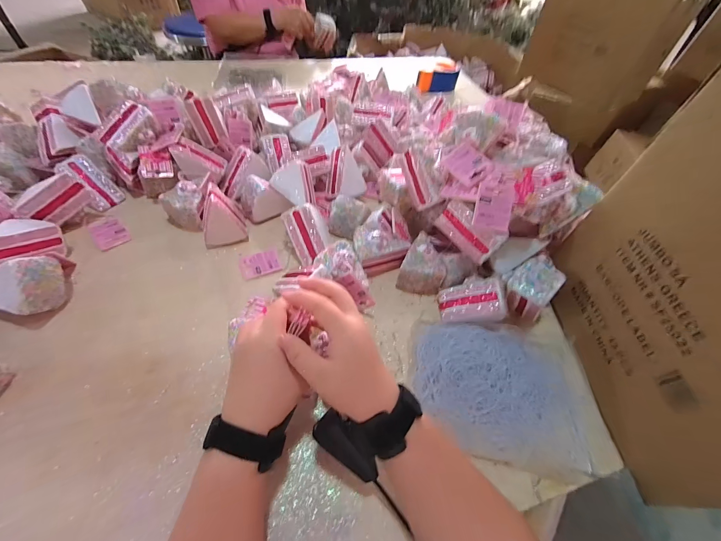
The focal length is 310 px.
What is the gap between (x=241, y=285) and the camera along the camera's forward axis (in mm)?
460

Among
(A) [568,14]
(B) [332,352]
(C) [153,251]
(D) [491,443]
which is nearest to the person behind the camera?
(B) [332,352]

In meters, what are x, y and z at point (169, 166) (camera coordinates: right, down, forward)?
(-0.326, -0.178, 0.530)

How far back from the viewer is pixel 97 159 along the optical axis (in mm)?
541

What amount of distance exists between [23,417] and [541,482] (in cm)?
57.6

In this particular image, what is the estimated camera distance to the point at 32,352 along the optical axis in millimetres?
377

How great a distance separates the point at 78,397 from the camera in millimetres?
353

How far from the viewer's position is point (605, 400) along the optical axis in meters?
0.39

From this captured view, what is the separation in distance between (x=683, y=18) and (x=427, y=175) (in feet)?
4.09

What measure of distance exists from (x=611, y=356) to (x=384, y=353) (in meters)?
0.28

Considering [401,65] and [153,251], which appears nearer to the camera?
[153,251]

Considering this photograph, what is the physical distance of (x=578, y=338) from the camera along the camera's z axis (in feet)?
1.41

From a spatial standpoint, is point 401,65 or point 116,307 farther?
point 401,65

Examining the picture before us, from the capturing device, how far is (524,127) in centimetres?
53.7

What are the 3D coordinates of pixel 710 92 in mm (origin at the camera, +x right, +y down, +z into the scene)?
(327, -166, 289)

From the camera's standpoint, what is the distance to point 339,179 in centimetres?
54.8

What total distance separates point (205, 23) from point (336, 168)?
0.97m

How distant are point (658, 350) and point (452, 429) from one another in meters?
0.23

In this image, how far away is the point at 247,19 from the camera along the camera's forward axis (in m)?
1.03

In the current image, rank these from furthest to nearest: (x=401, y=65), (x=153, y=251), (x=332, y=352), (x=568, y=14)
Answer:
(x=568, y=14), (x=401, y=65), (x=153, y=251), (x=332, y=352)

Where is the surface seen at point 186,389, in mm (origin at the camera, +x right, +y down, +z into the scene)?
(-208, 143, 369)

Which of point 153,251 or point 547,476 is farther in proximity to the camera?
point 153,251

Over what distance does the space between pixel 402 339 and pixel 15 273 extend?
0.48 meters
